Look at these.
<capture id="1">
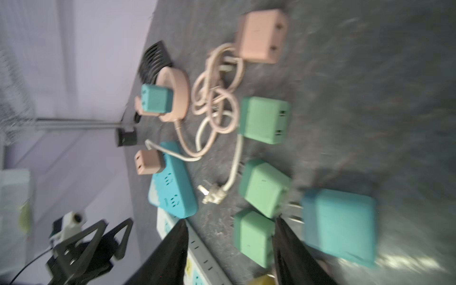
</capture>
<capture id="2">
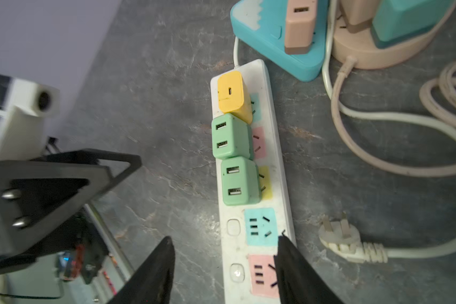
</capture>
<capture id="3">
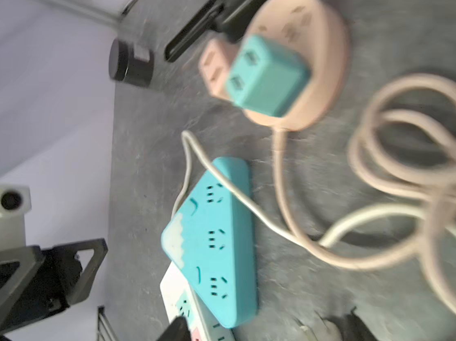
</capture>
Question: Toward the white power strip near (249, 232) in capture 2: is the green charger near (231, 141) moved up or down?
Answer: down

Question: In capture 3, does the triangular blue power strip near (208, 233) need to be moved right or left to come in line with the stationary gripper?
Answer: right

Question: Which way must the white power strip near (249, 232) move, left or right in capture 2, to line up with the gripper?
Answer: left

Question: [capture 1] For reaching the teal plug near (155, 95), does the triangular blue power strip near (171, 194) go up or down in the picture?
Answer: up

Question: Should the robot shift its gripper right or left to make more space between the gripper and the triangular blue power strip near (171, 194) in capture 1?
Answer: right

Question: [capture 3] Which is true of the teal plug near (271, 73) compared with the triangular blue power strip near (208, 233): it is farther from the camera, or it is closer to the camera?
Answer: closer

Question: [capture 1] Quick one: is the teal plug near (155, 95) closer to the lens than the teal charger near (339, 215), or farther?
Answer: farther

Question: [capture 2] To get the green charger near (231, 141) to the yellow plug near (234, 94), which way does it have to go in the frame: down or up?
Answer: up

